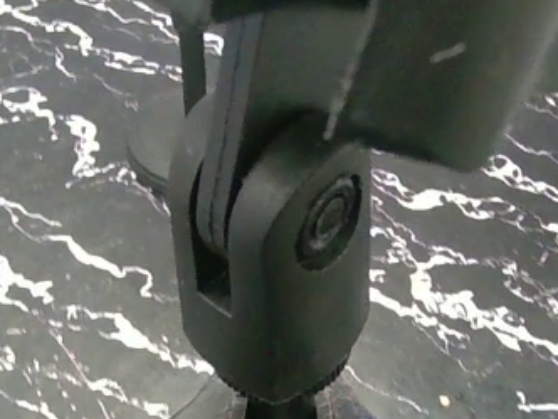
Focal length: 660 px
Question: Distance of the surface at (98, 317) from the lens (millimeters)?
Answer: ~417 millimeters

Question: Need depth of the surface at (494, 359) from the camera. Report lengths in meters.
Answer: ~0.414 meters

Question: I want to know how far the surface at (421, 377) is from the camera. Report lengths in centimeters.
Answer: ~40.2 centimeters

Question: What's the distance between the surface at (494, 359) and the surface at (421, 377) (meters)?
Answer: ~0.053 meters

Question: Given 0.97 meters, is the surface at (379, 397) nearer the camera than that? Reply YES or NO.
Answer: YES

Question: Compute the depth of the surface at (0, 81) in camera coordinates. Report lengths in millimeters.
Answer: ~558 millimeters

